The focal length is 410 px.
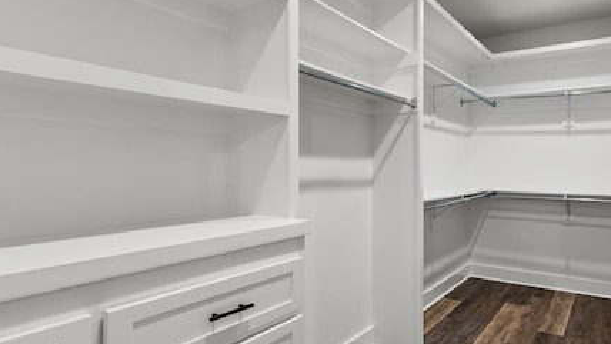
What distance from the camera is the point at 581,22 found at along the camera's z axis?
345 centimetres

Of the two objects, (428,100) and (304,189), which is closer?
(304,189)

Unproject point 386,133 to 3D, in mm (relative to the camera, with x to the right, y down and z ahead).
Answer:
(484, -228, 2406)

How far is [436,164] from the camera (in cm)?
327

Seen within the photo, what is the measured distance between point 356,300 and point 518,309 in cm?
154

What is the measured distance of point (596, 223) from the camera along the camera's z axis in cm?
329

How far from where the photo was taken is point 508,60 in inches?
141

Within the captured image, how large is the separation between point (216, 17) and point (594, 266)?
359 centimetres

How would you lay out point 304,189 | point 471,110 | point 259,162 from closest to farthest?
point 259,162, point 304,189, point 471,110

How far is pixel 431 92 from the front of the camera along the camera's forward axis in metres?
3.23

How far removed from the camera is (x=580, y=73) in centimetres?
331

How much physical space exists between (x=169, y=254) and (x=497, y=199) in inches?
140

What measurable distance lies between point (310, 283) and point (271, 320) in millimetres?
794

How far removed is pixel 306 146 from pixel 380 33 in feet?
3.03

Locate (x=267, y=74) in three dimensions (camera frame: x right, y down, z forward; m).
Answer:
(-0.12, -0.34, 1.47)

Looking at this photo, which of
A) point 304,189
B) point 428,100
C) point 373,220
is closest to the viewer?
point 304,189

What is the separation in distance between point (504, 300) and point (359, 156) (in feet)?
6.44

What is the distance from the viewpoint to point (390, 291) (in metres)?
2.42

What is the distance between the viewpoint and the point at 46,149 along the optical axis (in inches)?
44.9

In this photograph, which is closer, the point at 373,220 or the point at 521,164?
the point at 373,220

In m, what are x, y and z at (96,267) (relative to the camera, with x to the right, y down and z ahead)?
(-0.41, 0.19, 0.89)

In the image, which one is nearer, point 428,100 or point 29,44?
point 29,44

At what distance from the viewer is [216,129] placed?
1.50 metres
